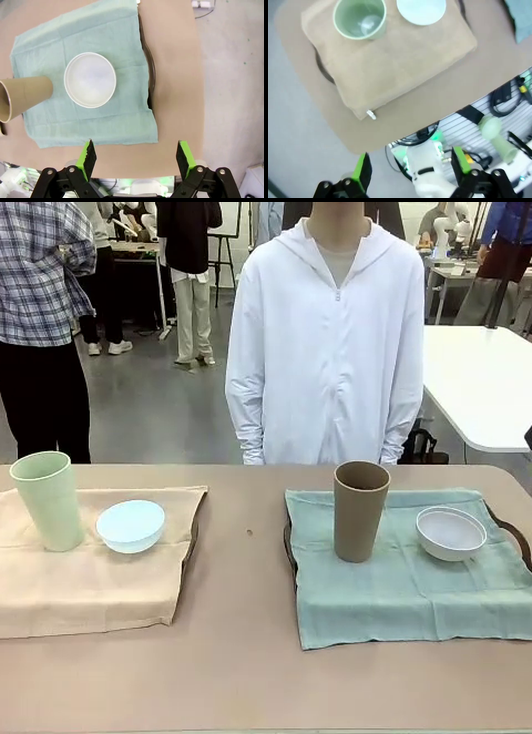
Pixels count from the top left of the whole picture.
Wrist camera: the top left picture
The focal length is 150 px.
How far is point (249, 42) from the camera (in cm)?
103.4
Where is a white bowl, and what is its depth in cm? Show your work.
Location: (90, 79)
Edge pixels: (90, 52), (90, 107)
Size in the image = 107 - 52 = 55 px
True size ≈ 11.9 cm
Distance = focal length · true size / size in the image = 150 · 11.9 / 55 = 32.5 cm
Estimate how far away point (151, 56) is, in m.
0.292
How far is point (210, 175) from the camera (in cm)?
8.5
